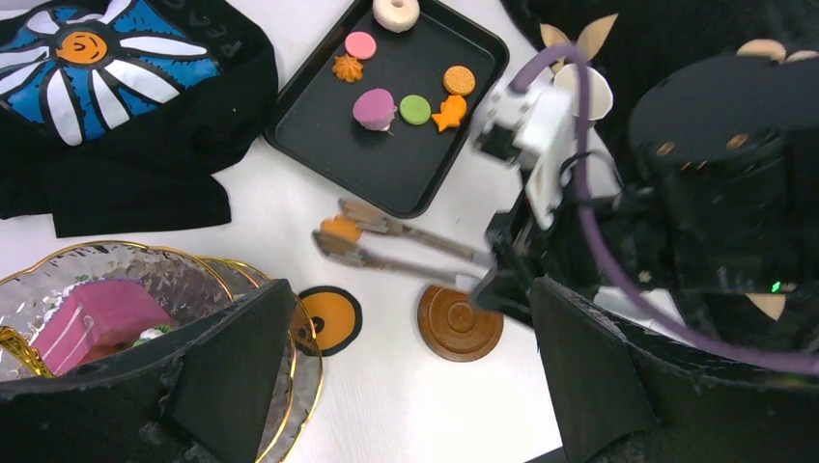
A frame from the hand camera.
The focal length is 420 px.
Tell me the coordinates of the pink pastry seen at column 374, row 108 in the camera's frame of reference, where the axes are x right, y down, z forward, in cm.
[-5.5, -16.3, 54.4]
